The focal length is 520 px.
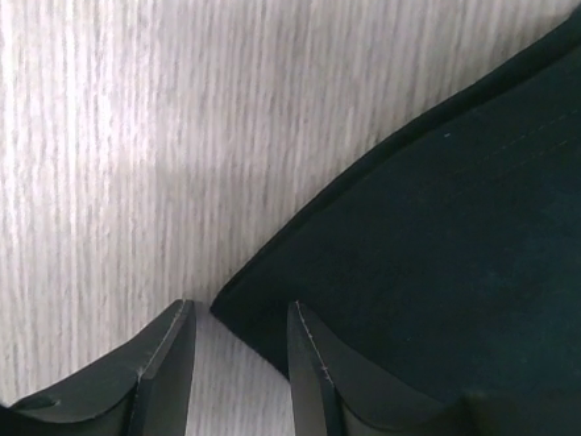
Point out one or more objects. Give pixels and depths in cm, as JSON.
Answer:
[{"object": "black shirt", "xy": [456, 215], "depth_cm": 15.1}]

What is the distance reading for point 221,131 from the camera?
13.7 centimetres

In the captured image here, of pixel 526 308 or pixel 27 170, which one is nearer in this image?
pixel 27 170

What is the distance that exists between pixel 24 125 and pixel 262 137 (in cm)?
6.2

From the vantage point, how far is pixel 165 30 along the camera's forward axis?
0.129 meters

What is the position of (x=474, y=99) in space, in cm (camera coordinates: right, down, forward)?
(4.8, -3.1, 14.3)

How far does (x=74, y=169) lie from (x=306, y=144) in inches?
2.44

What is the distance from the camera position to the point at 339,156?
0.143 meters

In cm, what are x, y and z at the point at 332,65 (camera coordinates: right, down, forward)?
(1.1, -3.9, 13.7)

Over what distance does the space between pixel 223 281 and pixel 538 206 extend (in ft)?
0.304

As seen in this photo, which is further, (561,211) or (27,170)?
(561,211)

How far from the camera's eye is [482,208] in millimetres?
151

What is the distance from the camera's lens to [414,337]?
159mm

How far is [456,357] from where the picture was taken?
162 millimetres

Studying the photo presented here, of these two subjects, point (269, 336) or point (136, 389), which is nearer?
point (136, 389)

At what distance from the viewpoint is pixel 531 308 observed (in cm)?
16.1

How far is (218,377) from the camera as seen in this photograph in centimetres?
15.3

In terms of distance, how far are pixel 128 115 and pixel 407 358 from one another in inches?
4.28
